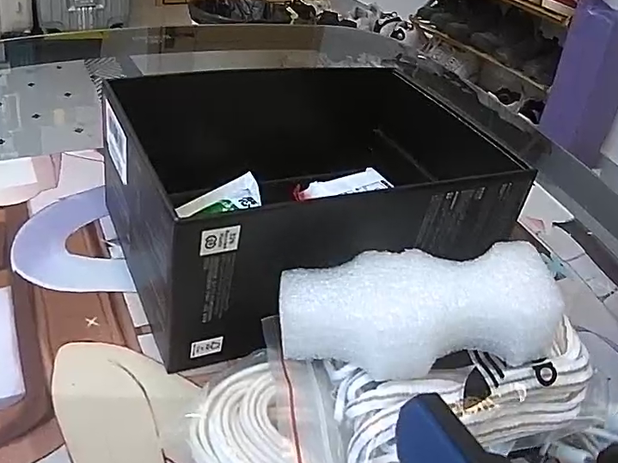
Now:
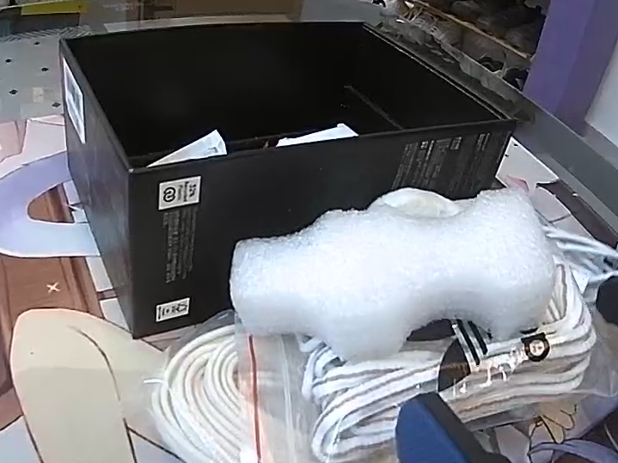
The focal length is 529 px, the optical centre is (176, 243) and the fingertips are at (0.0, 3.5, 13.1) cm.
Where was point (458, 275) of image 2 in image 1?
[480, 305]
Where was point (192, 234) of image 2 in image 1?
[229, 279]
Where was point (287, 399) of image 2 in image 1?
[317, 434]
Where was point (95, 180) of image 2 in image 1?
[137, 221]
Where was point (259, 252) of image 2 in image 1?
[304, 280]
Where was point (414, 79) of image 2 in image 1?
[441, 126]
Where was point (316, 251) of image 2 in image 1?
[355, 281]
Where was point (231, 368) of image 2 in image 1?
[266, 403]
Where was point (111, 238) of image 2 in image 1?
[149, 276]
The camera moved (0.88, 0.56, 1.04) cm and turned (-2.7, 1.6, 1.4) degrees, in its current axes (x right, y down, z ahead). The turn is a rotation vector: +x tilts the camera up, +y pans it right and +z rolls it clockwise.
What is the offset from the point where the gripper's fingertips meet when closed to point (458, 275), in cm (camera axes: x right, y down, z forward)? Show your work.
In image 1: (480, 305)
Lens distortion: too large to triangulate
Depth ≈ 12.4 cm
Right of the camera ≈ 7.4 cm
Down from the camera ≈ 0.8 cm
From the fingertips = (right, down, depth) - fingertips = (7.4, 0.8, 12.4) - (0.0, 3.5, 13.1) = (7.4, -2.7, -0.7) cm
Is that point where the fingertips would close? no
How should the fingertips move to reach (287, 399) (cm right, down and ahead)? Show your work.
In image 1: (317, 434)
Lens distortion: too large to triangulate
Depth ≈ 14.0 cm
Right of the camera ≈ 3.1 cm
Down from the camera ≈ 4.3 cm
From the fingertips = (right, down, depth) - fingertips = (3.1, 4.3, 14.0) - (0.0, 3.5, 13.1) = (3.1, 0.8, 0.9) cm
Is that point where the fingertips would close? maybe
